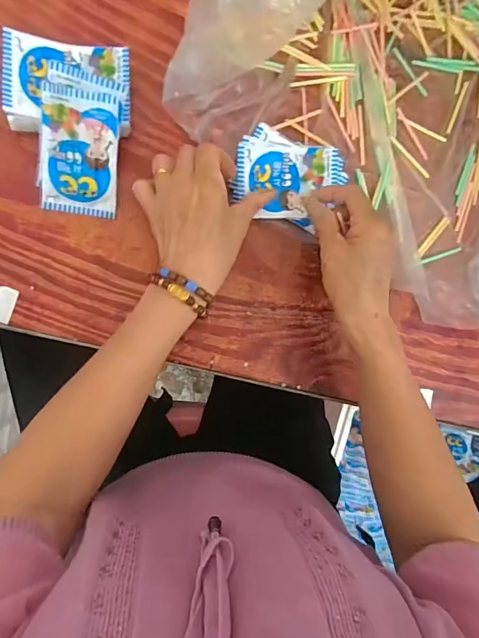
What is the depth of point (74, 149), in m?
0.363
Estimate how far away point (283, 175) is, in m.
0.396
